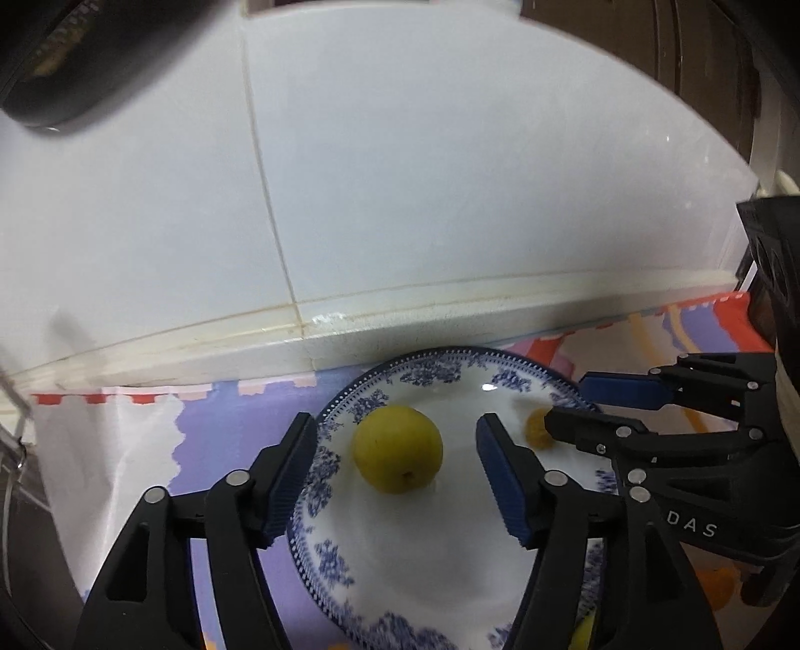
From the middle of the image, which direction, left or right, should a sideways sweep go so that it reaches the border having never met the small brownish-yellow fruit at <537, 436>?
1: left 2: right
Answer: 1: left
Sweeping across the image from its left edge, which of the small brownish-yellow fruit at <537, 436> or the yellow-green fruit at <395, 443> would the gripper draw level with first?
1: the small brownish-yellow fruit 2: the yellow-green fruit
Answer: 2: the yellow-green fruit
